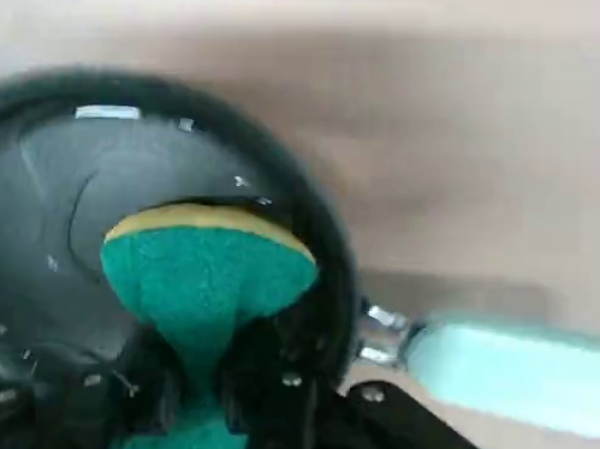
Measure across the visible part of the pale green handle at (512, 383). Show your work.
Actual size ≈ 2.8 cm
Edge pixels: (506, 416), (524, 326)
Size in the image = sqrt((524 - 506)^2 + (416 - 326)^2) = 92 px
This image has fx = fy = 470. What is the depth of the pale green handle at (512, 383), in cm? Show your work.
Distance = focal length * actual size / size in the image = 470 * 2.8 / 92 = 14.3 cm
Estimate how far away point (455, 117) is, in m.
0.154
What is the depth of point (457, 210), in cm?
16.4
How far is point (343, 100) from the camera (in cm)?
15.3
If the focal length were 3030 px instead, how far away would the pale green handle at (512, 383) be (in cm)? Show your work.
Distance = focal length * actual size / size in the image = 3030 * 2.8 / 92 = 92.2 cm
